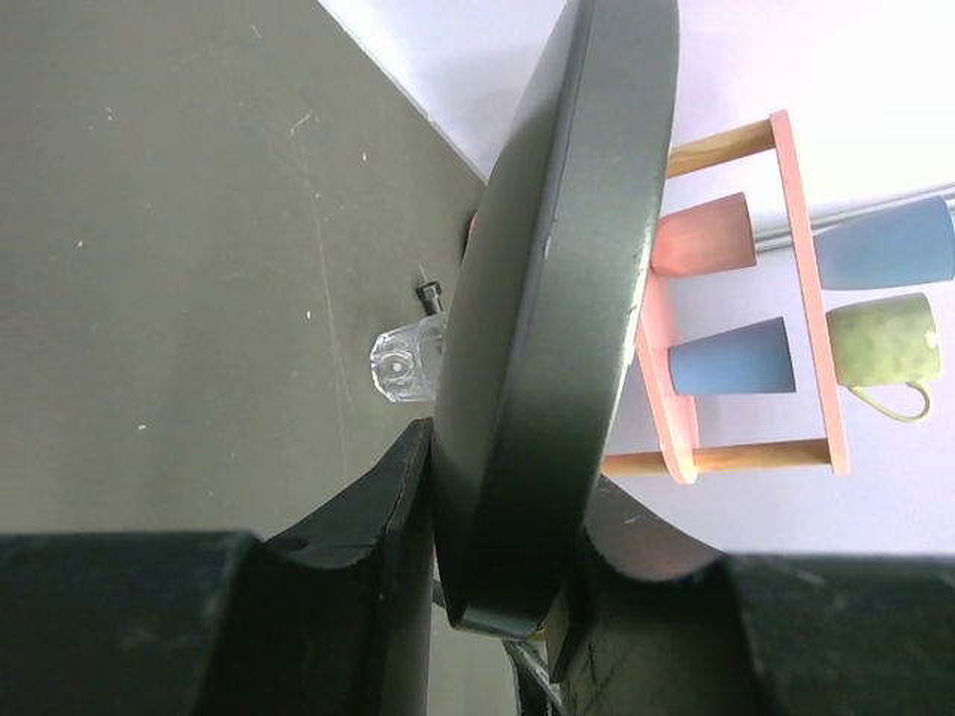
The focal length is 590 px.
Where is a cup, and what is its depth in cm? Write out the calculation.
Location: (897, 246)
Opposite edges: (880, 210), (892, 287)
Apparent span = √((892 - 880)² + (287 - 210)²) = 78 px
Real span ≈ 7.3 cm
Depth = focal length · real span / apparent span = 590 · 7.3 / 78 = 55.2 cm
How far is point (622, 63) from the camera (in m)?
0.077
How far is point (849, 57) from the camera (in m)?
0.633
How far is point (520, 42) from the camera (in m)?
0.619
